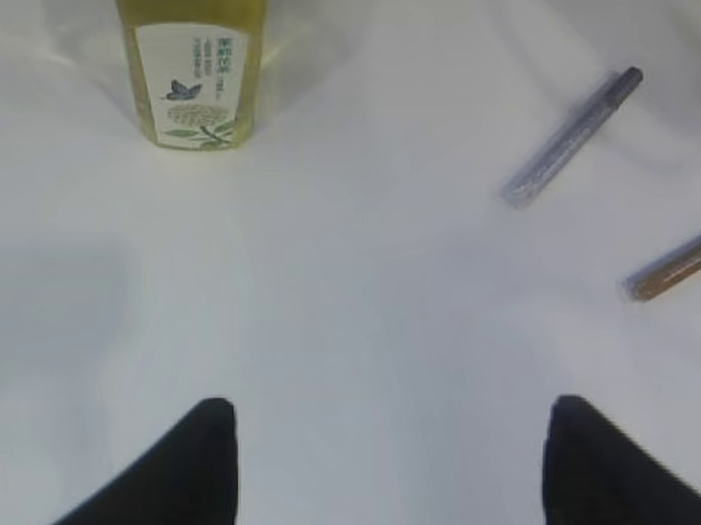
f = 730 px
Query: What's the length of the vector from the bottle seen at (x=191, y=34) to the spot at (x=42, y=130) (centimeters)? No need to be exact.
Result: 14cm.
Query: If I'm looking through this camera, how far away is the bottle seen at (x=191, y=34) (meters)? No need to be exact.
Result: 0.29m.
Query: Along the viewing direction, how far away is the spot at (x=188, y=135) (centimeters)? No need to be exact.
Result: 38cm.
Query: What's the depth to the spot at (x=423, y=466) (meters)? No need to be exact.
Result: 0.38m.
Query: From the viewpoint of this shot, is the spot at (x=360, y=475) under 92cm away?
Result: Yes.
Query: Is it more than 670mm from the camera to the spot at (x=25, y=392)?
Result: No.
